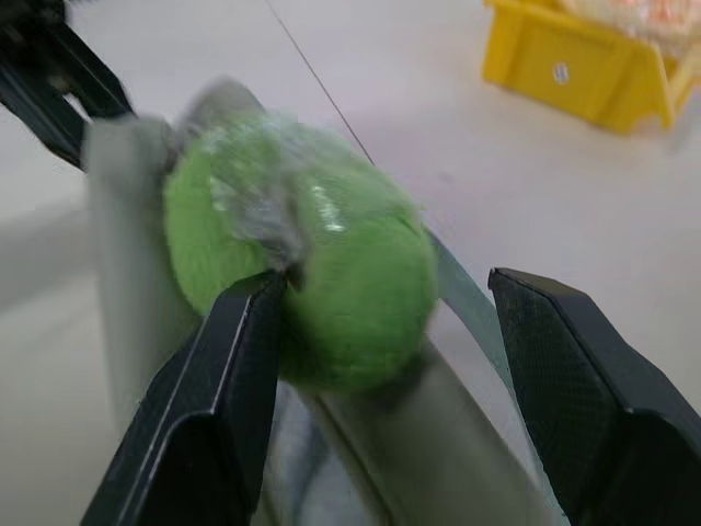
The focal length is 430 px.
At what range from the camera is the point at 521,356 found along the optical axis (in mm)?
86

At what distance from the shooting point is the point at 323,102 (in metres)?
0.39

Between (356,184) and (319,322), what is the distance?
33mm

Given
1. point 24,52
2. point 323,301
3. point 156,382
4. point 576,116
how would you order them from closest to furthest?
1. point 156,382
2. point 323,301
3. point 24,52
4. point 576,116

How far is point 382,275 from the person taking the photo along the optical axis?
0.301ft

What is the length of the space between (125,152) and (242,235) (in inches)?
1.98

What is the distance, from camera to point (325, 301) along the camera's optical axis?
0.300ft

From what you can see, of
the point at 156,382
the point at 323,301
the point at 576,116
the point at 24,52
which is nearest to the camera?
the point at 156,382

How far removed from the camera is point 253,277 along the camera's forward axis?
0.319 feet

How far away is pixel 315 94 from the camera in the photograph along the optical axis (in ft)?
1.31

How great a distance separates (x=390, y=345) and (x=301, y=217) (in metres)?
0.03

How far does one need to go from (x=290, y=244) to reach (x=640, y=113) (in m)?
0.37

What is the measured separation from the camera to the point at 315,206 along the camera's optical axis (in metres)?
0.10

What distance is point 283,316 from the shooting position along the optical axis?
9.9 cm

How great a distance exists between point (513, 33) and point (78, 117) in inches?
13.46

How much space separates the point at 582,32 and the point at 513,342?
33.0 cm

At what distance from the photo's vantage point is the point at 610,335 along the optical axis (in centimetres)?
6.8

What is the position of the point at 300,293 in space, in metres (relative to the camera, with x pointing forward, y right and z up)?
(0.095, -0.010, -0.007)

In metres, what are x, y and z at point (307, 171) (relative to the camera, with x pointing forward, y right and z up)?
(0.102, -0.009, 0.021)

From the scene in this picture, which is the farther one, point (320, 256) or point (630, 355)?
point (320, 256)

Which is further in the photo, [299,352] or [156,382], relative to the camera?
[299,352]

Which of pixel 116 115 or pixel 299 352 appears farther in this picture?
pixel 116 115

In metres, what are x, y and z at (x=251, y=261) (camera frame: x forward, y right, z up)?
(0.101, -0.022, 0.000)
